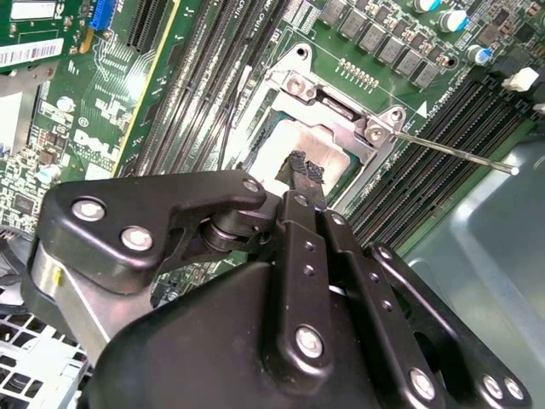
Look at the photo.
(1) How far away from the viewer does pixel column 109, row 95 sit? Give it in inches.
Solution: 6.7 inches.
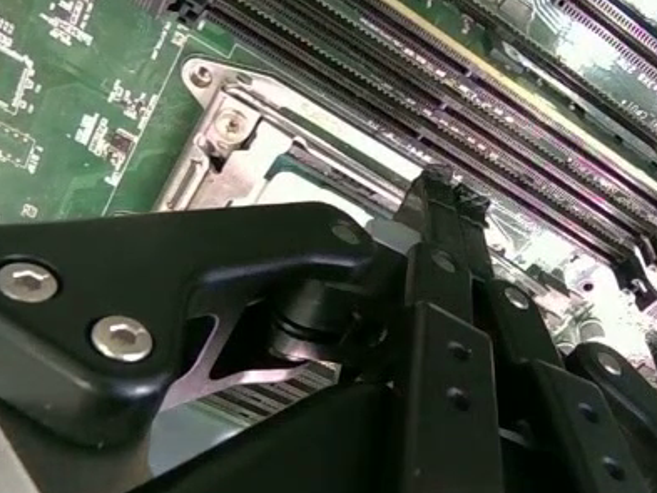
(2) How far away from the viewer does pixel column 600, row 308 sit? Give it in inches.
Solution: 7.8 inches.
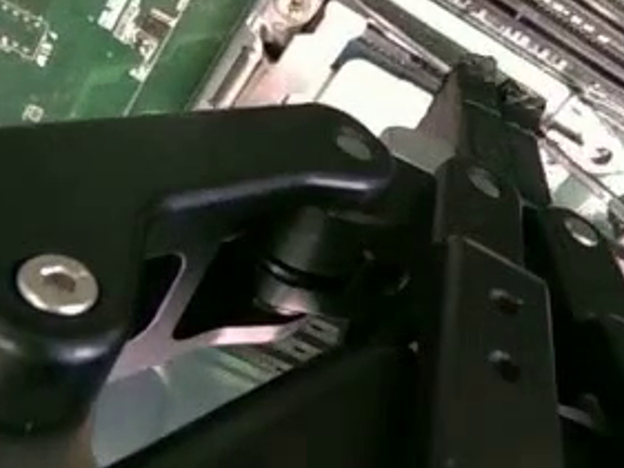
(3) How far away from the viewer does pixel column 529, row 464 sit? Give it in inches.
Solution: 2.8 inches.
